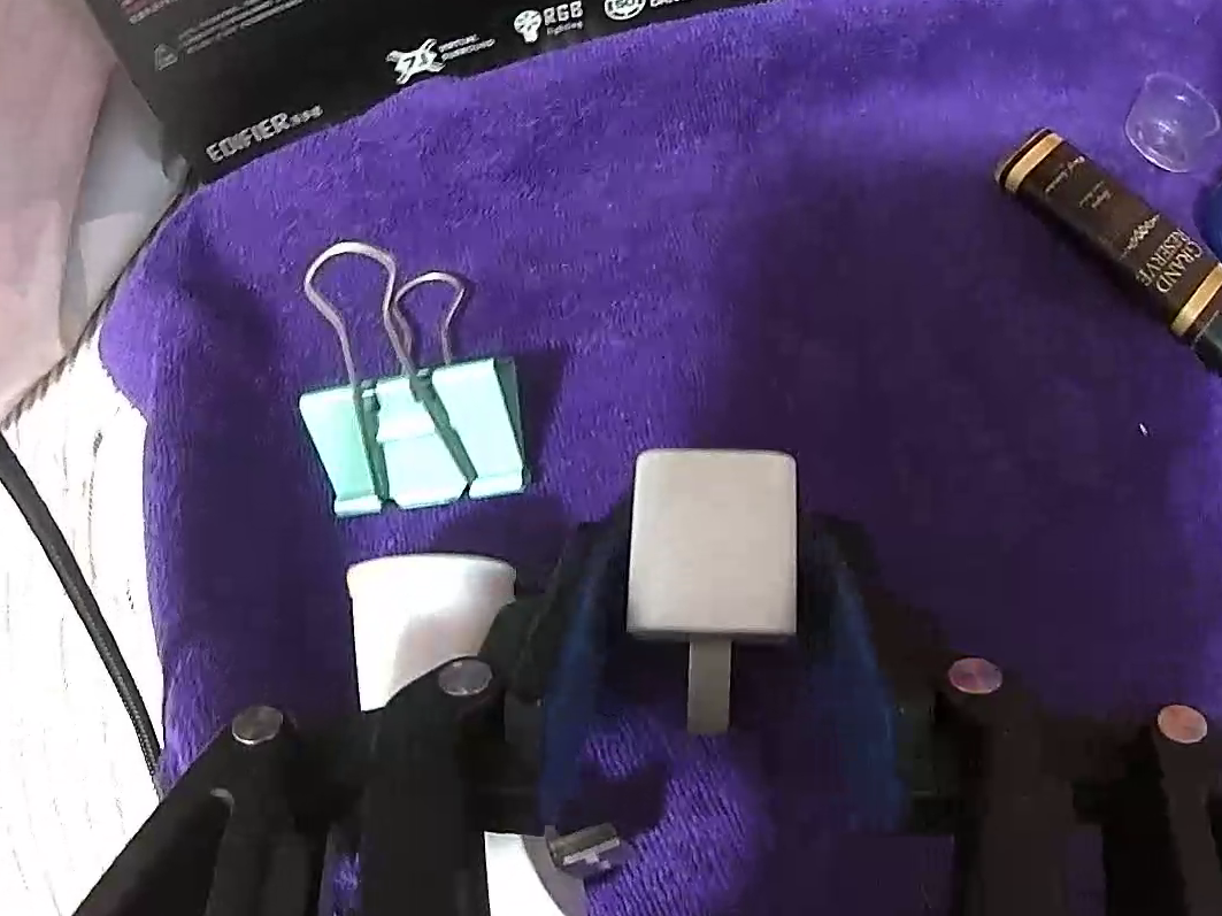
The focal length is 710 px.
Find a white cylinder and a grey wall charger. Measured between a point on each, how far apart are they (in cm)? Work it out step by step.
White cylinder: pixel (420, 618), depth ≈ 9.7 cm
Grey wall charger: pixel (713, 555), depth ≈ 10.3 cm
Offset in the image plane ≈ 4.6 cm
Depth offset = 10.3 − 9.7 = 0.6 cm
Distance = √(offset in the image plane² + depth offset²) = √(4.6² + 0.6²) = 4.6 cm
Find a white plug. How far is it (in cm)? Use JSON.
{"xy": [546, 877], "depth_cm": 8.3}
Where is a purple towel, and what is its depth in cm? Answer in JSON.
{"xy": [788, 255], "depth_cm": 15.8}
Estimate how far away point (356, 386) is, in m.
0.119
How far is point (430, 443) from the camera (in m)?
0.125
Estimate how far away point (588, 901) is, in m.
0.096
